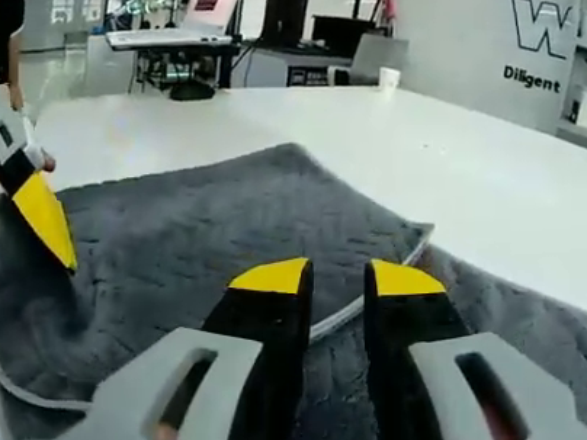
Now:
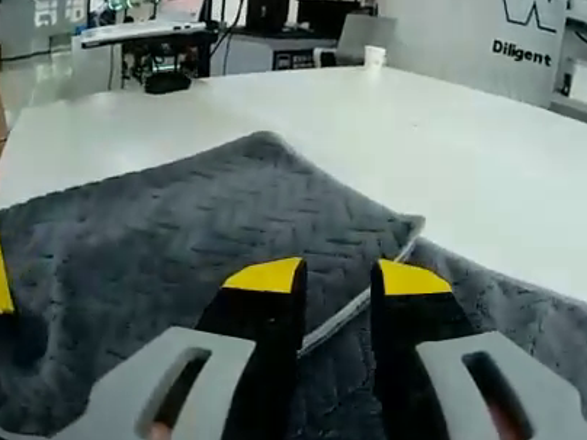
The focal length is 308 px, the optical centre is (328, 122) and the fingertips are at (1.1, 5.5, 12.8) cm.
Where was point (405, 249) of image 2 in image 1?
[414, 252]
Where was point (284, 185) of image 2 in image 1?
[309, 191]
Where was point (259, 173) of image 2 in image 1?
[286, 180]
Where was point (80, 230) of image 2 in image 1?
[121, 219]
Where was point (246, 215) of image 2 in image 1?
[277, 215]
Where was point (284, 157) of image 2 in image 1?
[309, 167]
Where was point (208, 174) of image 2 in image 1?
[239, 178]
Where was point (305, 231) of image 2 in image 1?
[330, 232]
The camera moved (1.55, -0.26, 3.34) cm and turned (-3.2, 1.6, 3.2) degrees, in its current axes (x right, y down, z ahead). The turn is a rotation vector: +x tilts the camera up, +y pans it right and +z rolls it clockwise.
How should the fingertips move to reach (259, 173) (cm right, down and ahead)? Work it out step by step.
Match in image 1: (286, 180)
Lens distortion: too large to triangulate
Estimated depth ≈ 27.3 cm
Right of the camera ≈ -6.3 cm
Down from the camera ≈ 4.7 cm
Offset = (right, down, depth) − fingertips = (-6.3, 4.7, 27.3) − (1.1, 5.5, 12.8) = (-7.4, -0.8, 14.5) cm
Would closing now pinch that exact spot? no
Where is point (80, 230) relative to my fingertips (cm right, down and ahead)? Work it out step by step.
Match in image 1: (121, 219)
Lens distortion: too large to triangulate
Estimated depth ≈ 16.0 cm
Right of the camera ≈ -18.3 cm
Down from the camera ≈ 7.9 cm
Offset = (right, down, depth) − fingertips = (-18.3, 7.9, 16.0) − (1.1, 5.5, 12.8) = (-19.4, 2.4, 3.2) cm
Would closing now pinch that exact spot? no
